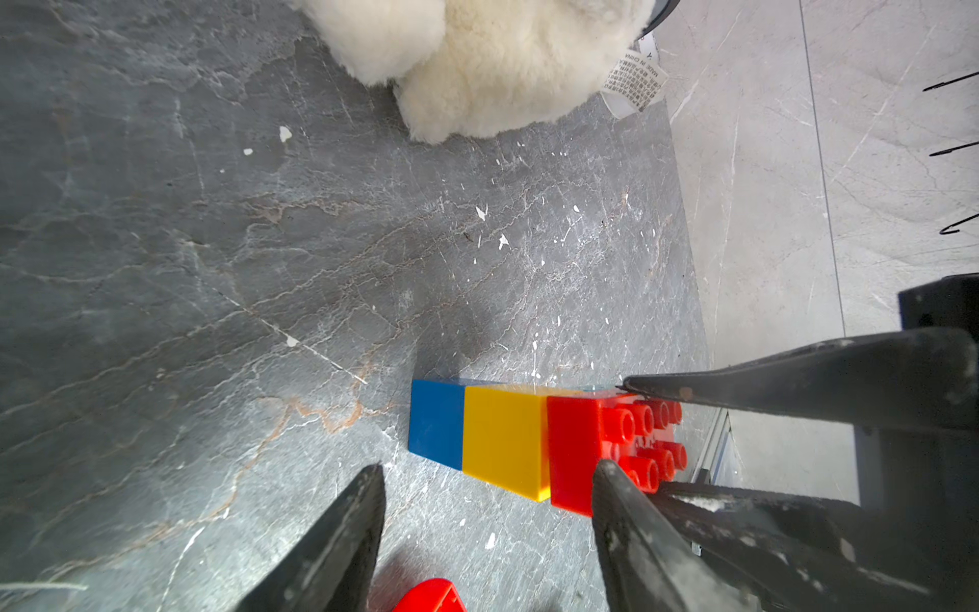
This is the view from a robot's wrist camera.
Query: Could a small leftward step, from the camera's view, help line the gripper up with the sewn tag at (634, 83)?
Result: No
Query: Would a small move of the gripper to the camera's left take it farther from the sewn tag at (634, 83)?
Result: Yes
